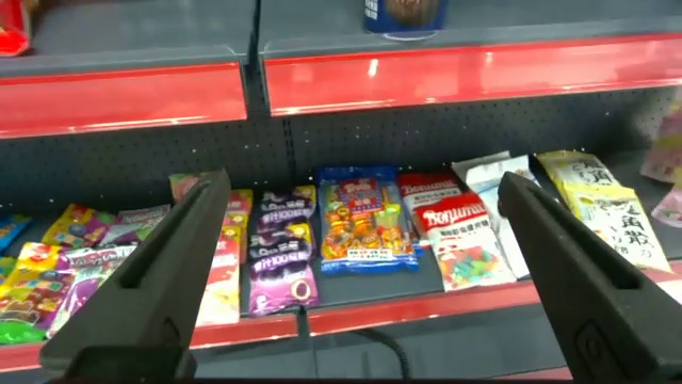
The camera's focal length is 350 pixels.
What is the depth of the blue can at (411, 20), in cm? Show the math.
Physical span ≈ 5.8 cm
Opposite edges: (364, 20), (443, 20)
Apparent span = 443 - 364 = 79 px
Depth = focal length × physical span / apparent span = 350 × 5.8 / 79 = 25.7 cm
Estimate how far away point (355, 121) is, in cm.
64.3
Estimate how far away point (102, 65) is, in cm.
22.5
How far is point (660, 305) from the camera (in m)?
0.073
